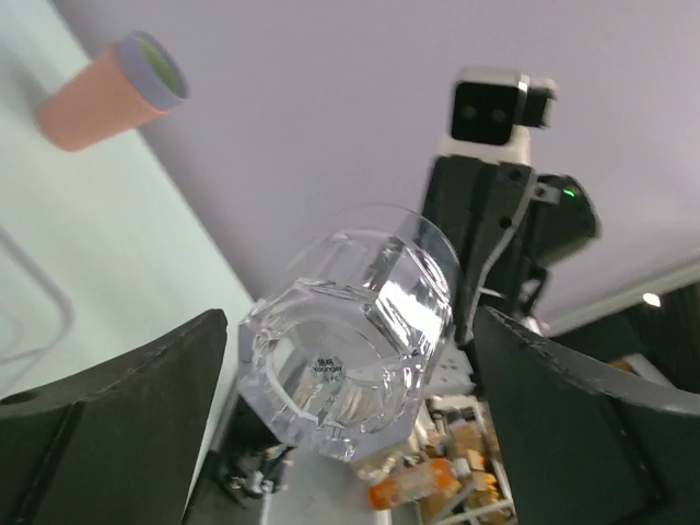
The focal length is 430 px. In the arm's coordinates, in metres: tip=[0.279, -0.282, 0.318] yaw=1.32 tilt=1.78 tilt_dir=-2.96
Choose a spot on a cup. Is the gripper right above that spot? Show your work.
Cup: at (132, 84)
Spot straight below the gripper: (315, 331)
Error right in the picture: about -0.174 m
Error up in the picture: about 0.365 m
Picture right, in the arm's axes = (cos(yaw), sin(yaw)) = (cos(1.32), sin(1.32)) = (0.248, 0.969)
Picture up, in the arm's axes = (-sin(yaw), cos(yaw)) = (-0.969, 0.248)
Move = error right * picture right + error up * picture up = -0.174 * (0.248, 0.969) + 0.365 * (-0.969, 0.248) = (-0.397, -0.078) m
Target = tip + move = (0.279, -0.282) + (-0.397, -0.078) = (-0.118, -0.360) m
Distance to move = sqrt((-0.397)^2 + (-0.078)^2) = 0.405 m
Lined up (within 0.02 m)? 0.405 >= 0.02, so no
